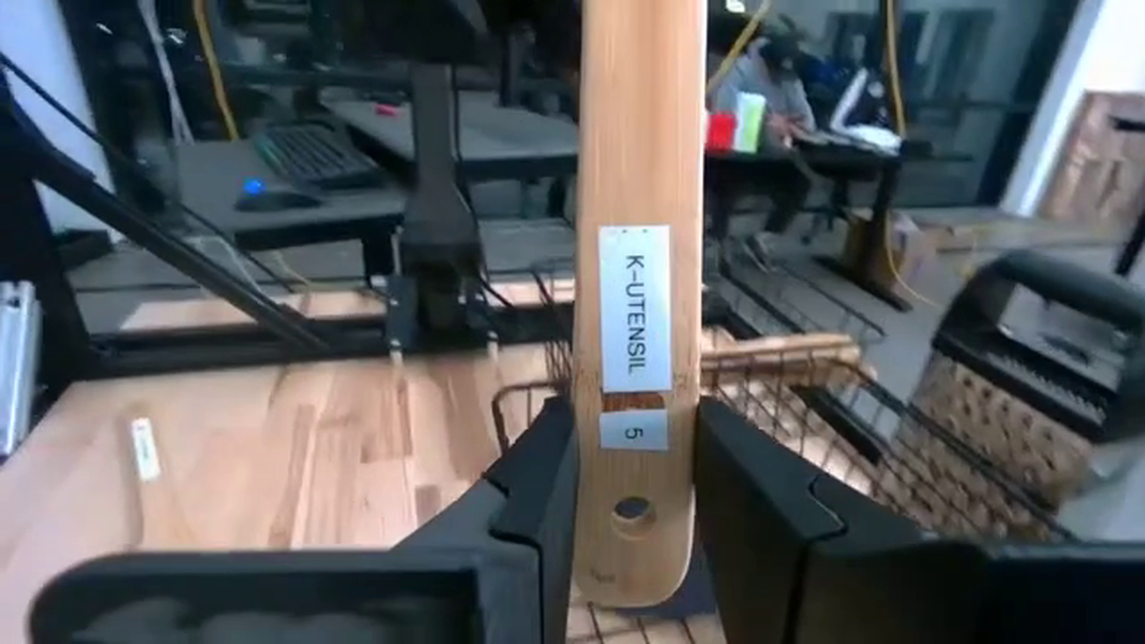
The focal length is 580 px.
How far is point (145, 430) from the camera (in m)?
0.52
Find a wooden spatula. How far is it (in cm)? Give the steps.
Location: (641, 63)
Edge pixels: (577, 301), (700, 304)
Size in pixels = √((700 − 577)² + (304 − 301)²) = 123 px
Real size ≈ 2.1 cm
Distance from the camera = focal length × real size / size in pixels = 580 × 2.1 / 123 = 9.9 cm
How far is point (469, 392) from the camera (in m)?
0.60
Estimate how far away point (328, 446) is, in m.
0.52
